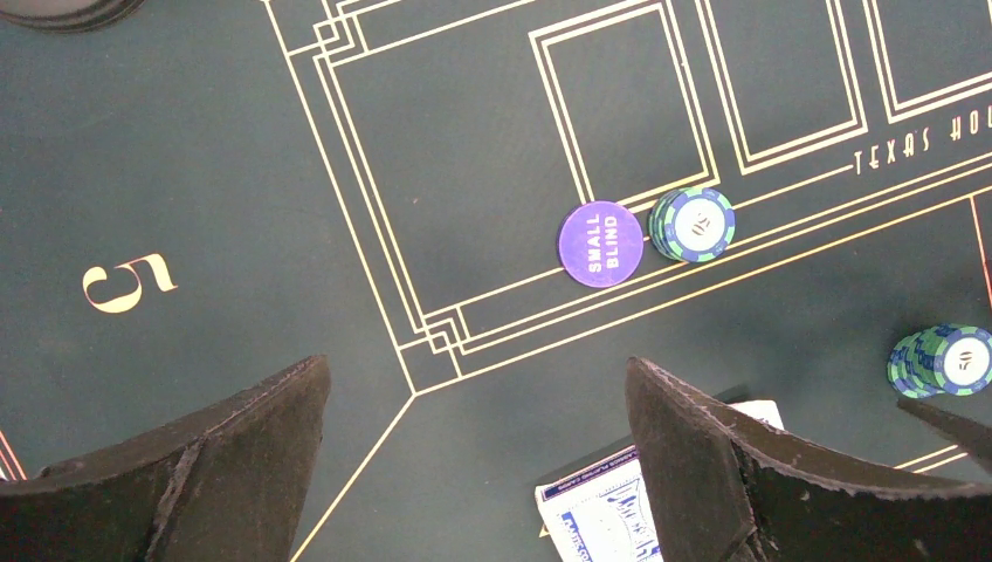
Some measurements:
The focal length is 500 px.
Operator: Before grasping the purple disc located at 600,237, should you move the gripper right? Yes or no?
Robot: yes
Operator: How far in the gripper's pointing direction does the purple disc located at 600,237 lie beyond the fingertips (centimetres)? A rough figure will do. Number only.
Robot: 12
